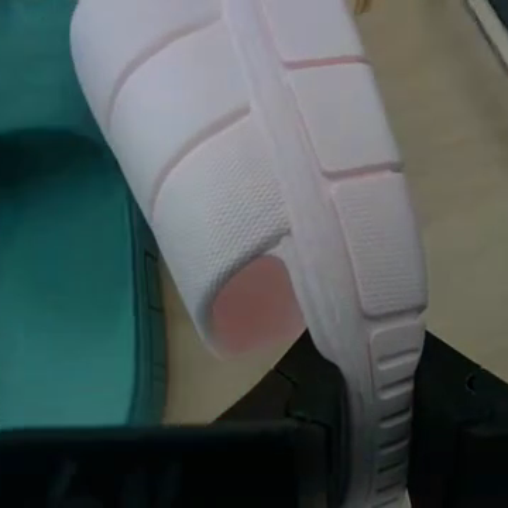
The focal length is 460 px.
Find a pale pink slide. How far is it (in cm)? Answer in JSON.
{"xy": [227, 83], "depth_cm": 7.7}
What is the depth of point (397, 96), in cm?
22.0
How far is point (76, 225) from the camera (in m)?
0.20
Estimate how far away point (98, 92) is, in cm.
8.9
